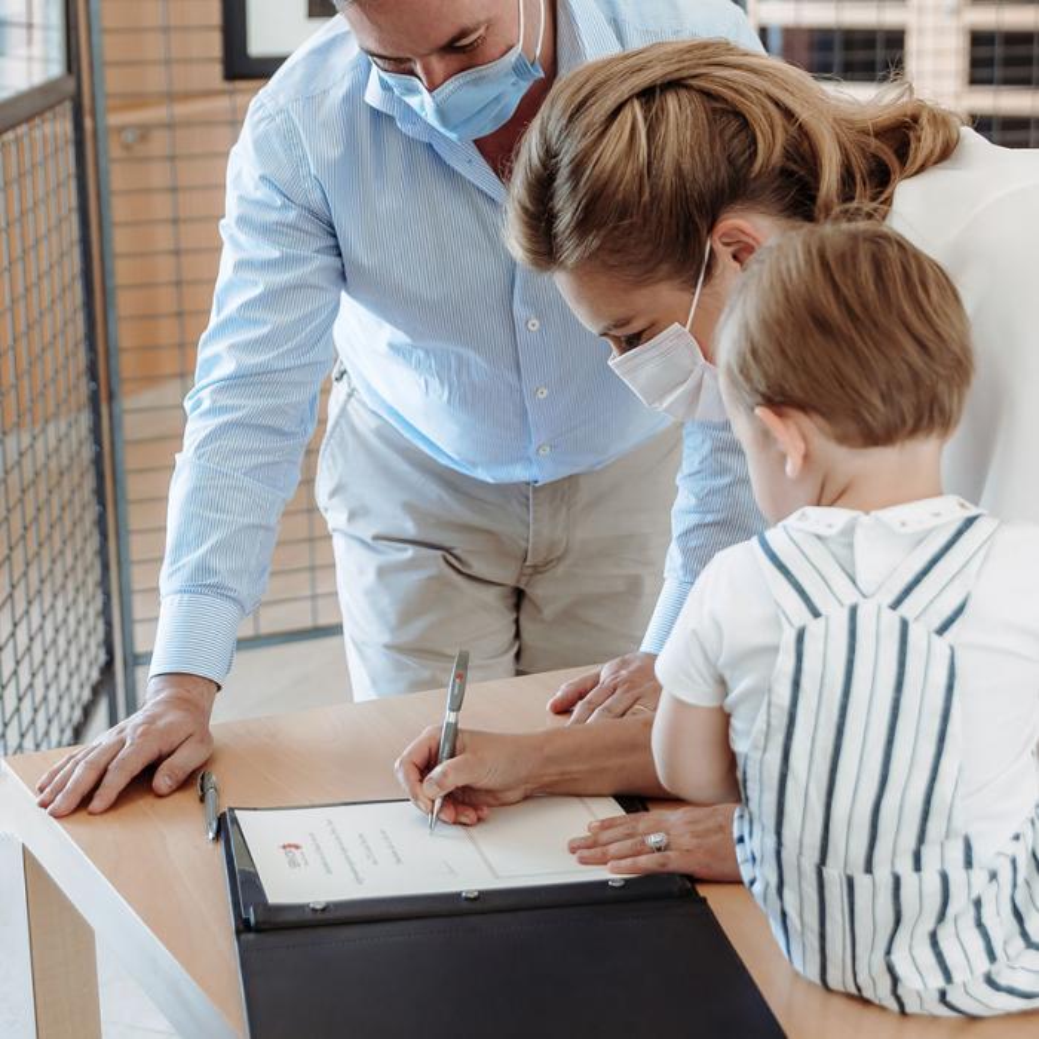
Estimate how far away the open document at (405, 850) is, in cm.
205.4
